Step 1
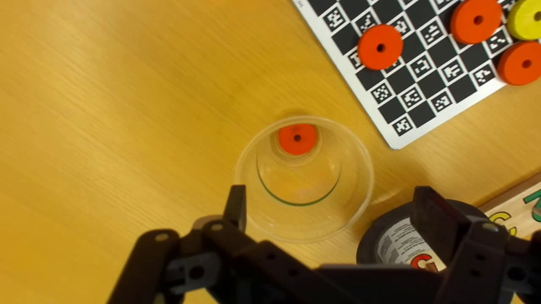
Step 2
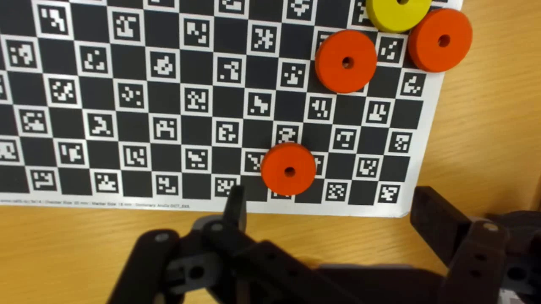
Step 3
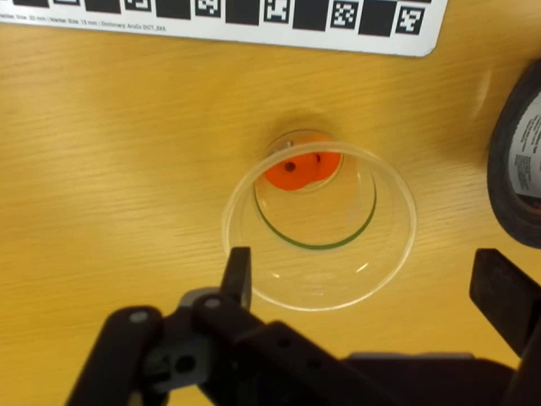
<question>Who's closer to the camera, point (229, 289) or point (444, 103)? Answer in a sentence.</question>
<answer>Checking point (229, 289) against point (444, 103), the one with less depth is point (229, 289).</answer>
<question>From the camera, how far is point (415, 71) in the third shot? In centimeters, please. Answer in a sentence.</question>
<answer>From where the picture was taken, point (415, 71) in the third shot is about 26.8 cm away.</answer>
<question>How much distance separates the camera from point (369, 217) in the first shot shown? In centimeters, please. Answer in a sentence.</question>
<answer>The camera sees point (369, 217) in the first shot shown at a depth of 34.7 cm.</answer>
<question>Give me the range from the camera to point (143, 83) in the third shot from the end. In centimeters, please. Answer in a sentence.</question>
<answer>Point (143, 83) in the third shot from the end sits 29.9 cm from the camera.</answer>
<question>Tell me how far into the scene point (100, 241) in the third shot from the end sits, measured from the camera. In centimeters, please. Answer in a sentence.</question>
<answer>Point (100, 241) in the third shot from the end is at a depth of 36.3 cm.</answer>
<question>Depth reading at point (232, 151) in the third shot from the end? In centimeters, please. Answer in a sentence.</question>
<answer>The depth of point (232, 151) in the third shot from the end is 32.1 cm.</answer>
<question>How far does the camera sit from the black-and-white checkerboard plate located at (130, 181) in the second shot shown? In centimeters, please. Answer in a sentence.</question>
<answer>The black-and-white checkerboard plate located at (130, 181) in the second shot shown sits 21.1 cm from the camera.</answer>
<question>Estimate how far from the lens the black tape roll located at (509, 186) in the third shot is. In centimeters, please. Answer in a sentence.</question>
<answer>The black tape roll located at (509, 186) in the third shot has a depth from the camera of 26.2 cm.</answer>
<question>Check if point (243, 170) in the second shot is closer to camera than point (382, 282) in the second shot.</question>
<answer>no</answer>
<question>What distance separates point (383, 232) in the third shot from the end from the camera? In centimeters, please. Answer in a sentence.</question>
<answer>The image puts point (383, 232) in the third shot from the end at a depth of 32.5 cm.</answer>
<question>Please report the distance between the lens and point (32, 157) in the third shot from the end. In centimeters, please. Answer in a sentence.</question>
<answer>The image puts point (32, 157) in the third shot from the end at a depth of 32.7 cm.</answer>
